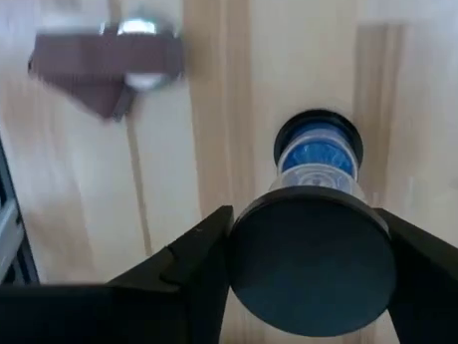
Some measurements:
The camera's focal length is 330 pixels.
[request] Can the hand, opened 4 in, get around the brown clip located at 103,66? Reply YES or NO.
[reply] YES.
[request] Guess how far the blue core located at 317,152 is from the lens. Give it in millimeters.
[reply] 139 mm.
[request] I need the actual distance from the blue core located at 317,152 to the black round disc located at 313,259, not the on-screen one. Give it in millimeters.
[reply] 65 mm.
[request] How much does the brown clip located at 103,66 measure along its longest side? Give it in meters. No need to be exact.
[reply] 0.08 m.
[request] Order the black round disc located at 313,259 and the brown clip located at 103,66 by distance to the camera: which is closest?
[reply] The black round disc.
